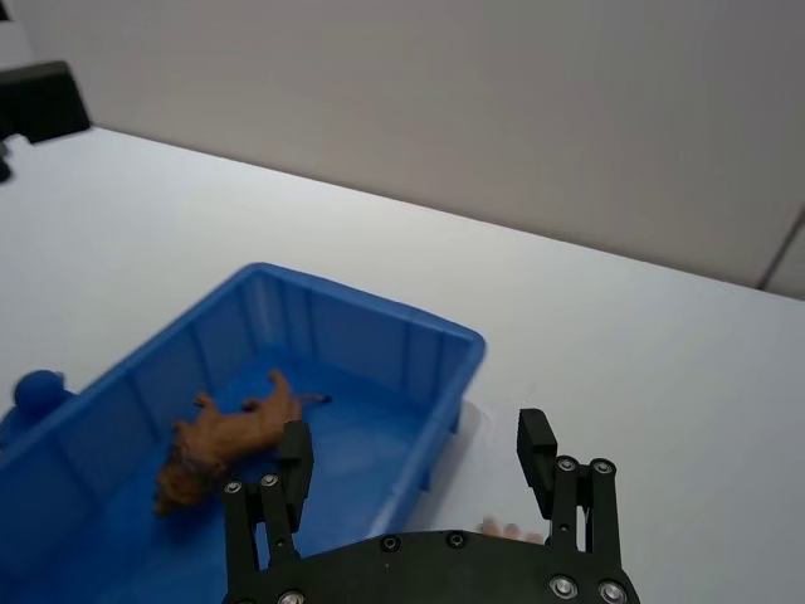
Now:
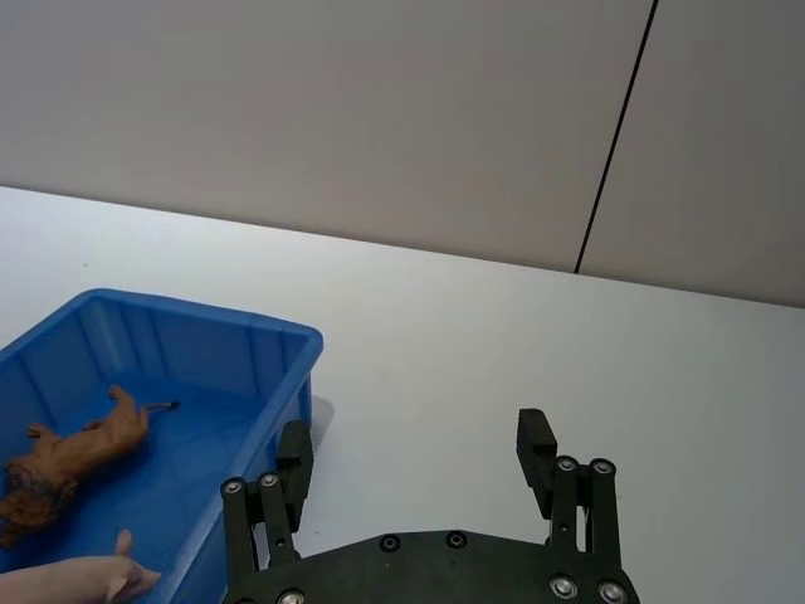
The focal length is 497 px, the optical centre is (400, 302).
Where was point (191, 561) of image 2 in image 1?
hidden
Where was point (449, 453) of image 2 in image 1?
hidden
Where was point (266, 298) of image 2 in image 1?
[413, 284]
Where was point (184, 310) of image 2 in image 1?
[342, 295]
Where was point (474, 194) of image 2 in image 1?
[657, 188]
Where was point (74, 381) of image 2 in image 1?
[232, 352]
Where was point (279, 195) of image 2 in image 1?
[433, 173]
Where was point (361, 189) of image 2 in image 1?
[523, 173]
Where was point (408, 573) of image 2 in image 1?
on the gripper
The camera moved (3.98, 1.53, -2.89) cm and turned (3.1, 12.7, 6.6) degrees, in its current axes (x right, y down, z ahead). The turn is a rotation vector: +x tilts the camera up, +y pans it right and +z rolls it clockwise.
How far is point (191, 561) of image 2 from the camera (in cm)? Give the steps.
Same point in image 1: hidden, so can't triangulate
Depth: about 20.0 cm
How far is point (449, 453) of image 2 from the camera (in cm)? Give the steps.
Same point in image 1: hidden, so can't triangulate
Depth: about 34.2 cm
